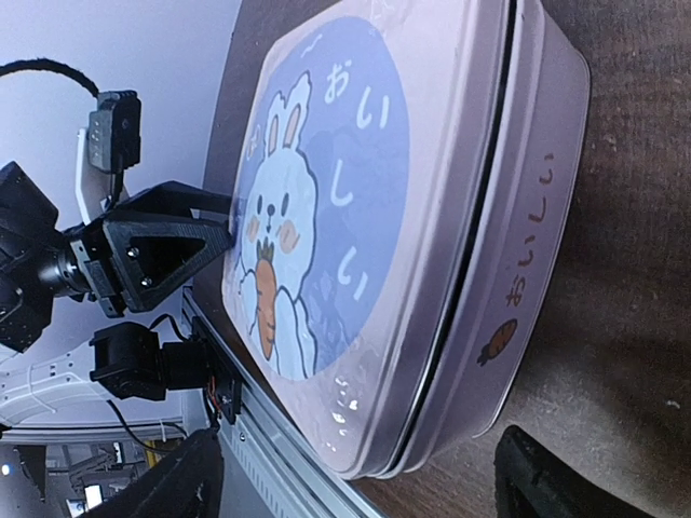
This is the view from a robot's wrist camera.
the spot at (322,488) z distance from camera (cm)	24
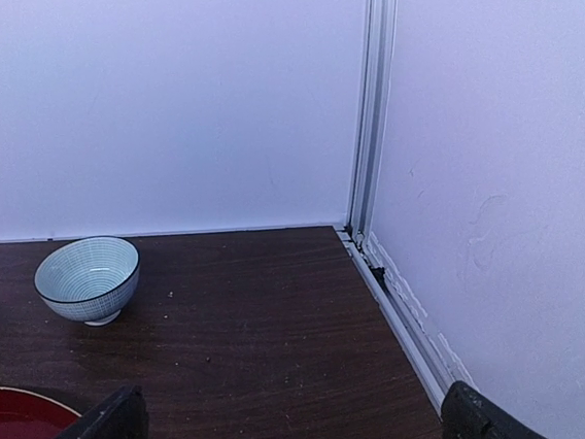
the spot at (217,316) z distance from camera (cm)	33
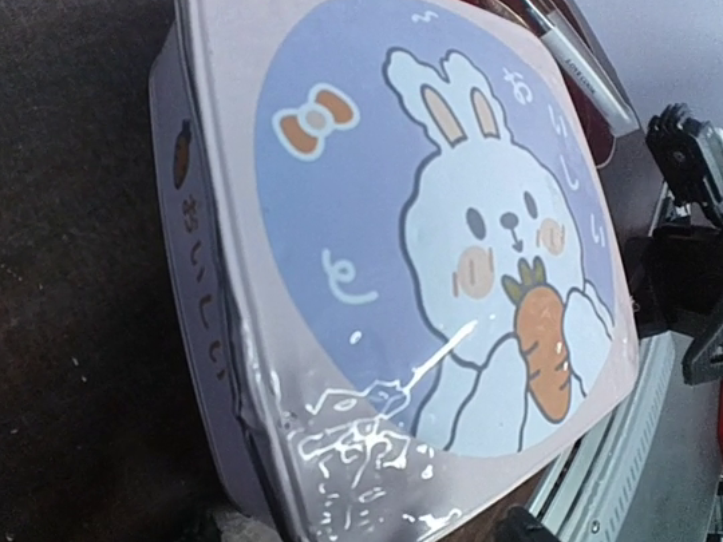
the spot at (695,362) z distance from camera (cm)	16
